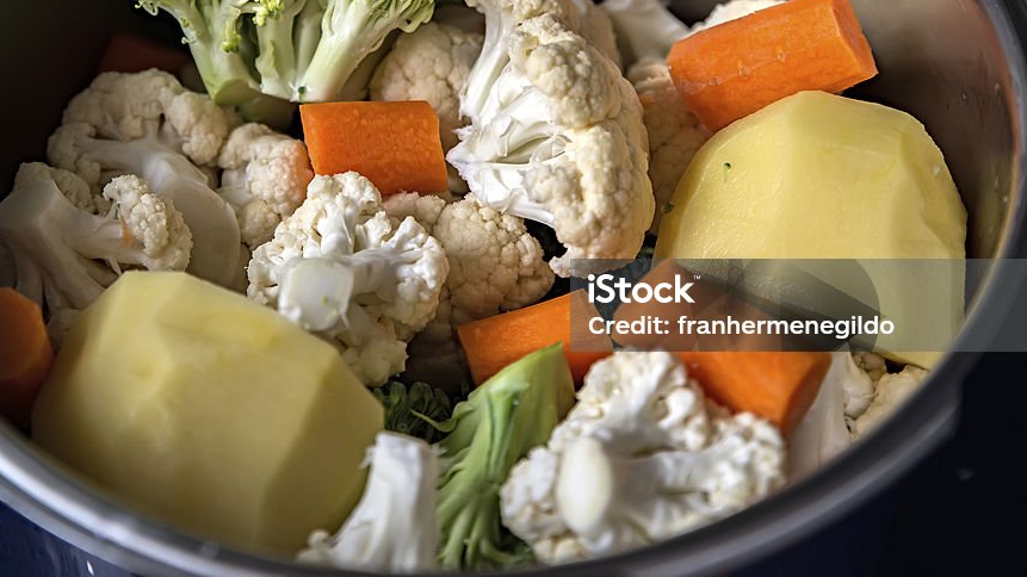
### Between the orange carrot chunk at (769, 56) and the cauliflower floret at (552, 125), what's the distance?
64 mm.

### Whats the length of the orange carrot chunk at (769, 56)
47 mm.

### What's the minimum gripper opening that fits around the raw vegetable at (208, 414)?
67 mm.

### What does the orange carrot chunk at (769, 56) measure across?
22 mm.

